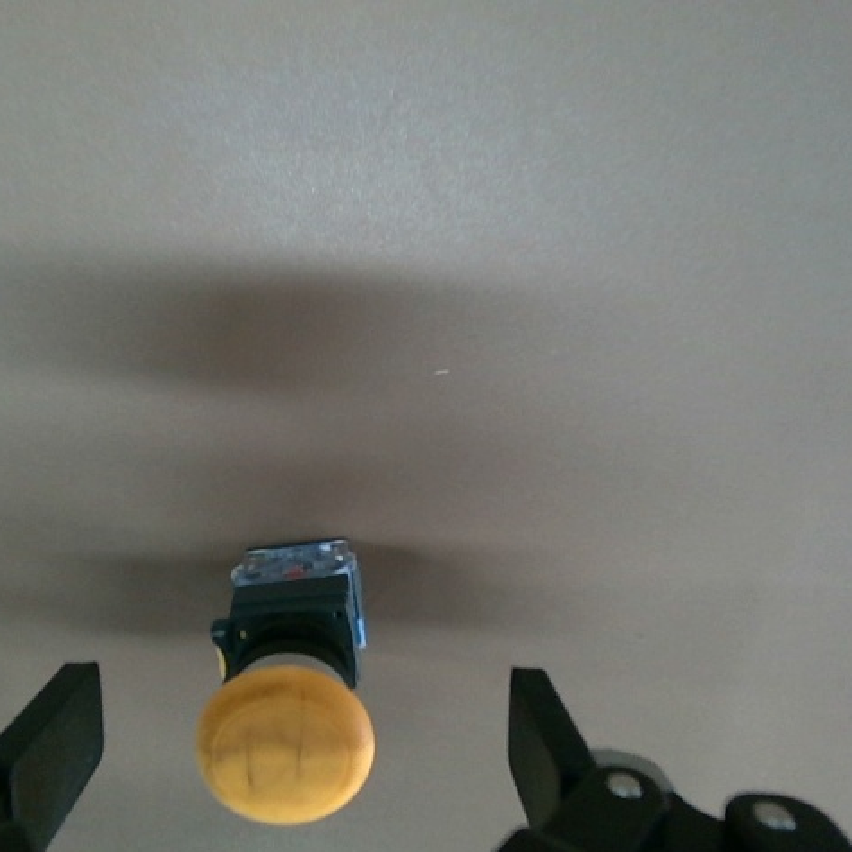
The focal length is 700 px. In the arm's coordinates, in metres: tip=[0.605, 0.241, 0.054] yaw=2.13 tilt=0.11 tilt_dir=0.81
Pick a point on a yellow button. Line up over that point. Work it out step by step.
Yellow button: pixel (284, 730)
Going straight down, the gripper lands at: (312, 685)
Error right in the image ≈ -0.005 m
Error up in the image ≈ 0.003 m
Image right, in the arm's axes = (cos(yaw), sin(yaw)) = (cos(2.13), sin(2.13)) = (-0.531, 0.848)
Image up, in the arm's axes = (-sin(yaw), cos(yaw)) = (-0.848, -0.531)
Move = error right · image right + error up · image up = -0.005 · (-0.531, 0.848) + 0.003 · (-0.848, -0.531) = (0.000, -0.006) m
Goal = tip + move = (0.605, 0.241) + (0.000, -0.006) = (0.605, 0.235) m
Distance to move = √(0.000² + (-0.006)²) = 0.006 m
Lined up before moving (within 0.02 m)? 0.006 < 0.02, so yes
